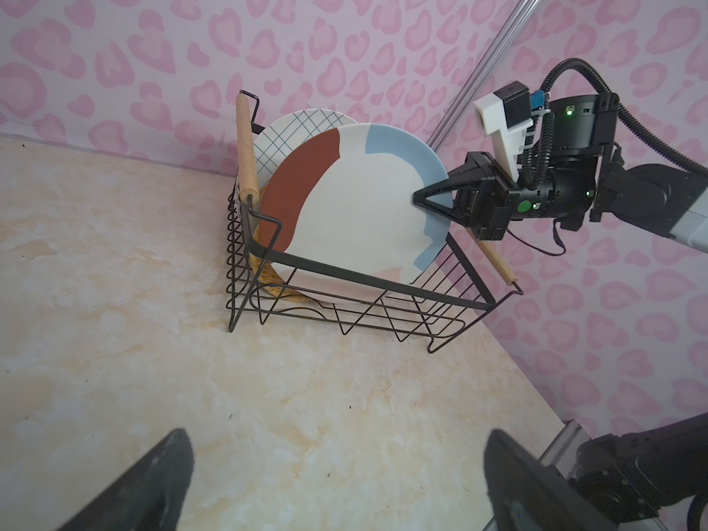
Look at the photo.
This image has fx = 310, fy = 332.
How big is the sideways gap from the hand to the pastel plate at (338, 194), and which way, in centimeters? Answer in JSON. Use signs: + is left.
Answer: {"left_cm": -1.0}
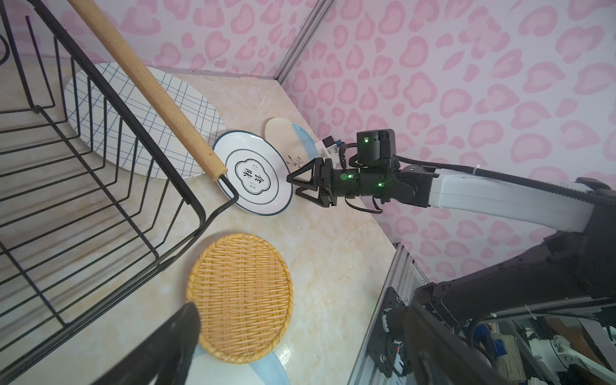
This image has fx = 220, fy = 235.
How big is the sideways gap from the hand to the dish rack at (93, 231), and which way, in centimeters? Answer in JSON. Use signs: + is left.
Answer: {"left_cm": 26.5}
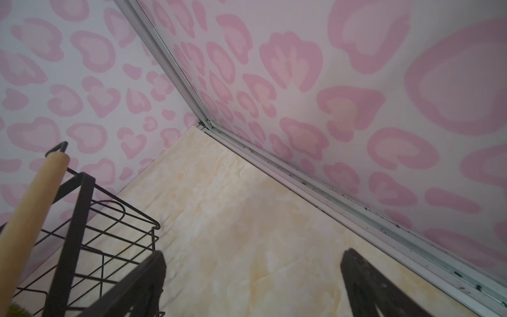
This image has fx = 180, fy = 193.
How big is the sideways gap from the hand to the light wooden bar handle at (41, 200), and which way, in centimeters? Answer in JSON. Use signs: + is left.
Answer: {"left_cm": 18.2}
